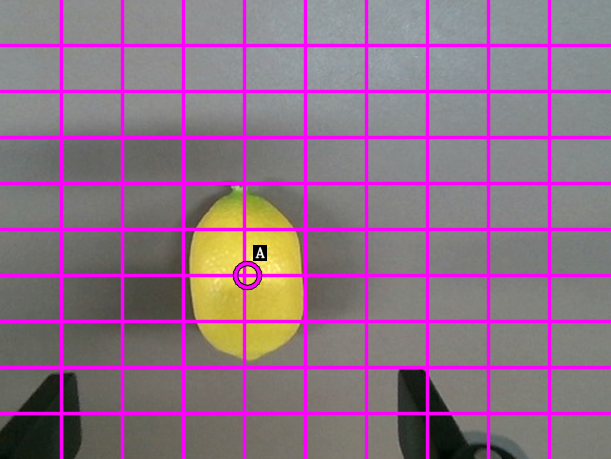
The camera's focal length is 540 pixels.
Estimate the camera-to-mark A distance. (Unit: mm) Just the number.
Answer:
265
